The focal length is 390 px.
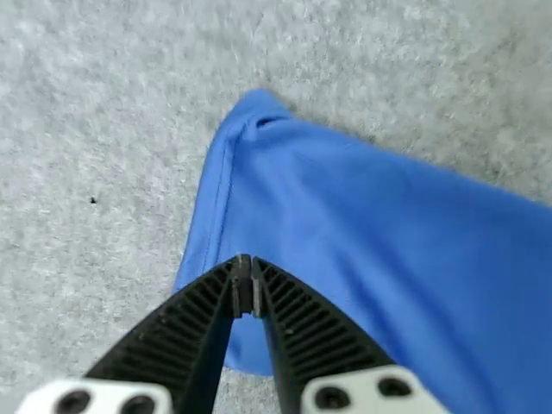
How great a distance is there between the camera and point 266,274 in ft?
0.386

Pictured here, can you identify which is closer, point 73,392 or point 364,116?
point 73,392

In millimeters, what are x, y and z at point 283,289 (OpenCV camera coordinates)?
(5, 24, 109)

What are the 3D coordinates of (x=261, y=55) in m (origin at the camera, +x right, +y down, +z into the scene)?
(-0.002, -0.071, 0.190)

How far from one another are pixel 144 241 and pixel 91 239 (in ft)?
0.091

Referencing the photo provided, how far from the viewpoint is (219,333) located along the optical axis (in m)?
0.104

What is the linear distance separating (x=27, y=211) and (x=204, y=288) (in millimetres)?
146

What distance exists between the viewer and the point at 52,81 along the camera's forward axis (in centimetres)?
19.3

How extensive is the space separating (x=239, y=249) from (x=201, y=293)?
0.296 feet

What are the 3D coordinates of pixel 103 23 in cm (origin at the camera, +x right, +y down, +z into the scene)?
(-7.7, -8.5, 18.8)

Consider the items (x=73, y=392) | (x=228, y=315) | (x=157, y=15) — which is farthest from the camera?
(x=157, y=15)

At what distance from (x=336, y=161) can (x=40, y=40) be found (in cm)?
15.4

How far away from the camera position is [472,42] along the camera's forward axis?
0.655 feet

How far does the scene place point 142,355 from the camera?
0.281 feet

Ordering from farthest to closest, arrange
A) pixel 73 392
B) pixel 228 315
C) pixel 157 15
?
pixel 157 15, pixel 228 315, pixel 73 392

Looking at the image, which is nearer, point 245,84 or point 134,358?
point 134,358

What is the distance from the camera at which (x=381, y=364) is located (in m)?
0.082

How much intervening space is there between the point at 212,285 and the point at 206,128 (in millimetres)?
105

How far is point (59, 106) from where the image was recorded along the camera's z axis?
0.642ft

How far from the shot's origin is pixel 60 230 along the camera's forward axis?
0.209m

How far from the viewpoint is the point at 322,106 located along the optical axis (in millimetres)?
196

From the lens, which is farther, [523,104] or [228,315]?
[523,104]

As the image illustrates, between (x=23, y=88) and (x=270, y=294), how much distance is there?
169 millimetres
